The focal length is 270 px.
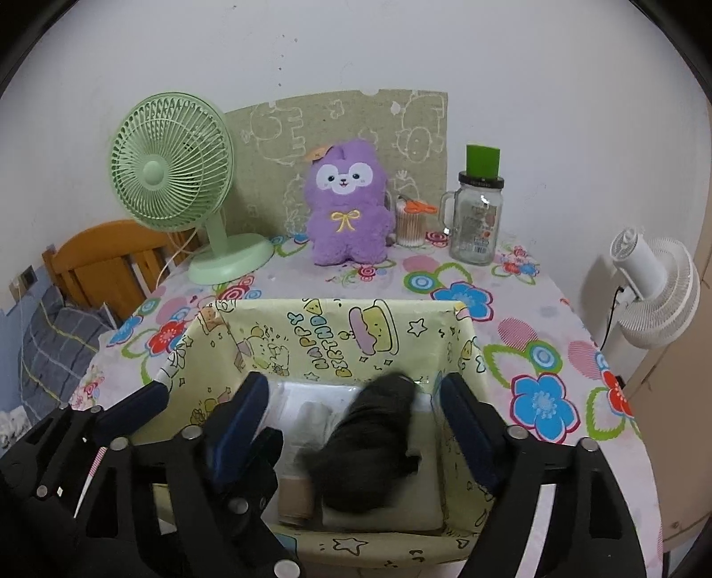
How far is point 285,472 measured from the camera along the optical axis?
0.564ft

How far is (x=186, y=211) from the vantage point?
0.319 meters

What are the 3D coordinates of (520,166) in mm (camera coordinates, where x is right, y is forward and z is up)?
(333, 422, 276)

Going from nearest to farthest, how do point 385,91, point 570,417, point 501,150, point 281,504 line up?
point 281,504, point 570,417, point 385,91, point 501,150

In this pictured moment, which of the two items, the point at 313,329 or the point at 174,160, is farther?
the point at 174,160

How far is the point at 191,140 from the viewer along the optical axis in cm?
25.5

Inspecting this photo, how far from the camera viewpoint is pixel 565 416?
0.184 m

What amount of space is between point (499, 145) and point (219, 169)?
48.5cm

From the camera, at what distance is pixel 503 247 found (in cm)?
45.4

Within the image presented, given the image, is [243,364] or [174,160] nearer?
[243,364]

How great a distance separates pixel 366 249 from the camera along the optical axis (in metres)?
0.410

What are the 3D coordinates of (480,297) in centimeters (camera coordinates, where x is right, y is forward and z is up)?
(16.9, 33.9, 0.9)

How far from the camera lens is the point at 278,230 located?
55.7cm

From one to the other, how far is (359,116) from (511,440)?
512mm

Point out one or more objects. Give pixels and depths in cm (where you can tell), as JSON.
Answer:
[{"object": "yellow cartoon-print box", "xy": [338, 334], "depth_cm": 19.7}, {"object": "green desk fan", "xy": [178, 178], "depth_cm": 27.8}, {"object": "purple plush toy", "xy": [347, 205], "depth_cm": 39.4}, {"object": "glass mug jar", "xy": [479, 218]}, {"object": "white fan", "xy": [652, 294]}, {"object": "cotton-swab cup", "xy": [410, 225], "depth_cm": 44.4}]

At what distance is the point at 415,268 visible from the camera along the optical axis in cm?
40.7

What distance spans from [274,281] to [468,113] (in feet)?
1.500

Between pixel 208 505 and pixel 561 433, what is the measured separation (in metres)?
0.263
